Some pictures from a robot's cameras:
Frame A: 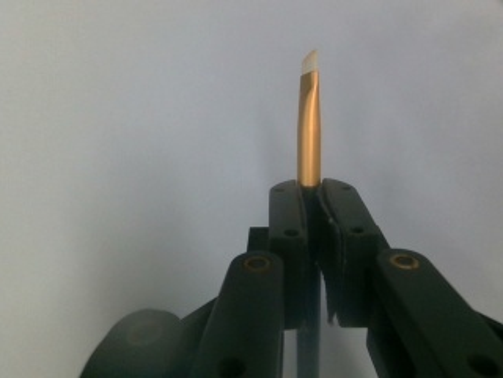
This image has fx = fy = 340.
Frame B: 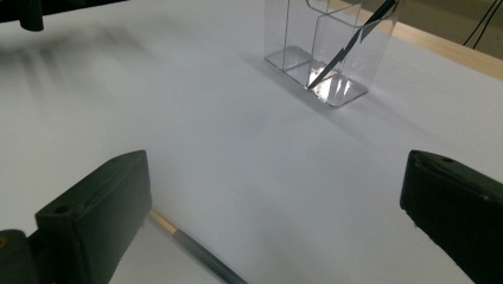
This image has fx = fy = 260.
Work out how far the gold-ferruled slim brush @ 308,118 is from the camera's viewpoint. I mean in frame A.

Approx. 89 millimeters

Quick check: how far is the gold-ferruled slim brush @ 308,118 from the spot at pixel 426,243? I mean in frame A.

Approx. 82 millimeters

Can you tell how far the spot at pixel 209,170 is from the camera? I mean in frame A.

Approx. 156 millimeters

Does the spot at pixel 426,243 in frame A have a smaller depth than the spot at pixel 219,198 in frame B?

Yes

